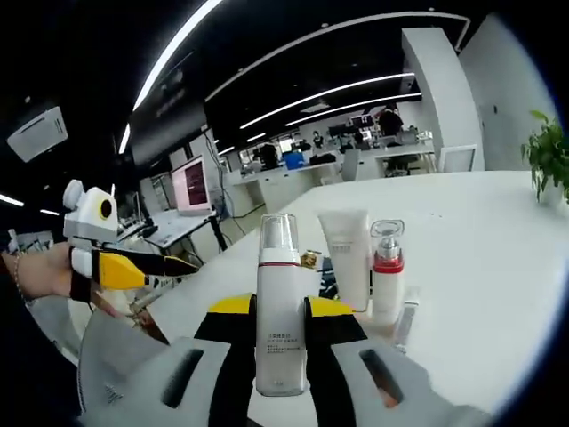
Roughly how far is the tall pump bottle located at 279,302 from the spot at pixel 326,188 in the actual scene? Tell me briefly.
Roughly 1.1 metres in a straight line.
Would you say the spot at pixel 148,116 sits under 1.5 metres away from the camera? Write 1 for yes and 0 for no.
1
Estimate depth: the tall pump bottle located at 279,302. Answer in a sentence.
Its depth is about 0.1 metres.
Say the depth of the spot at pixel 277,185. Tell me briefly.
3.0 metres, roughly.
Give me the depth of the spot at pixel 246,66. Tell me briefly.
Depth: 2.4 metres.
